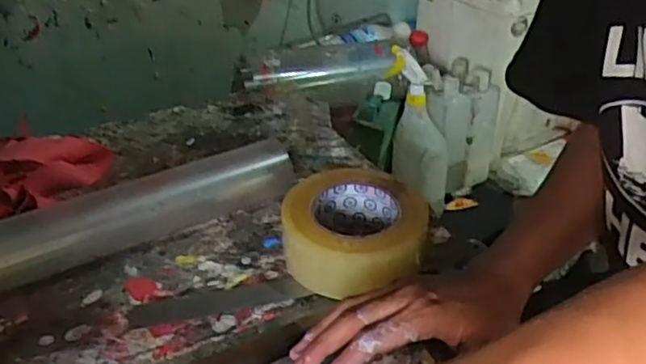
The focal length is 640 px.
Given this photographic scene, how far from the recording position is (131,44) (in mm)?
945

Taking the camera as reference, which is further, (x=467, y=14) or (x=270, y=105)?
(x=467, y=14)

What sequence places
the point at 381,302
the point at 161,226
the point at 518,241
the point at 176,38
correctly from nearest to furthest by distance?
1. the point at 381,302
2. the point at 518,241
3. the point at 161,226
4. the point at 176,38

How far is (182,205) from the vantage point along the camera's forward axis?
1.904 ft

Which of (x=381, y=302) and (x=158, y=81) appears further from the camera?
(x=158, y=81)

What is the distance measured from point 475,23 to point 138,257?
2.106ft

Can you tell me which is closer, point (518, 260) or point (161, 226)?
point (518, 260)

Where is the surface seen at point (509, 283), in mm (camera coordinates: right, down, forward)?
(136, 74, 465)

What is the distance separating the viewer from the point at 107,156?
0.665 meters

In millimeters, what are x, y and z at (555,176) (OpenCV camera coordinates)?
(205, -5, 564)

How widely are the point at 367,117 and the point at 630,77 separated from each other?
1.612 ft

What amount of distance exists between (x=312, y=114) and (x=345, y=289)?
11.41 inches

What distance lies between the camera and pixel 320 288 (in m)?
0.536

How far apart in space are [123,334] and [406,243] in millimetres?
236

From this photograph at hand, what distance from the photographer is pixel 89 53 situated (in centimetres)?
92.0

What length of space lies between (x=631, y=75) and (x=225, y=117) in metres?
0.454

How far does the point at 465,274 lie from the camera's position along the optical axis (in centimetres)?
47.1

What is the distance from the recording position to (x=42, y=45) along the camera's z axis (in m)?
0.878

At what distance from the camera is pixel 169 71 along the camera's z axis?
100.1cm

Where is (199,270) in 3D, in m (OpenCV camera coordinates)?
(-0.110, 0.078, 0.565)

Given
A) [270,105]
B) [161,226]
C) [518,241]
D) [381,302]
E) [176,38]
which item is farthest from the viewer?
[176,38]

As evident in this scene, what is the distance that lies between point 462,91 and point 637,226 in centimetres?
53.8

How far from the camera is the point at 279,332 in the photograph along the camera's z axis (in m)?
0.519
